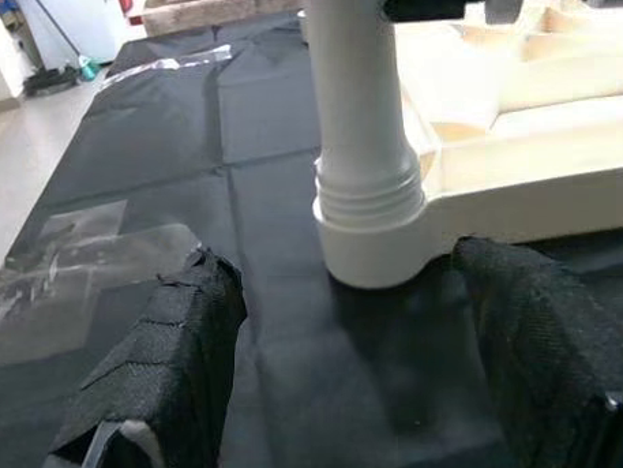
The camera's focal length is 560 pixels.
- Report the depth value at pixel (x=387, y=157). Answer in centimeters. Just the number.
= 23.4
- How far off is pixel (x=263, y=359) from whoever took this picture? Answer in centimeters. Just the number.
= 24.0
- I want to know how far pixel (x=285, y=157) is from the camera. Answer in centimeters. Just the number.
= 41.2
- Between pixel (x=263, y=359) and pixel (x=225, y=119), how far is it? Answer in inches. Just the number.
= 12.3
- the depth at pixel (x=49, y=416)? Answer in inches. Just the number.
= 9.1
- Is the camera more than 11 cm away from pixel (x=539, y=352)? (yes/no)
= No.
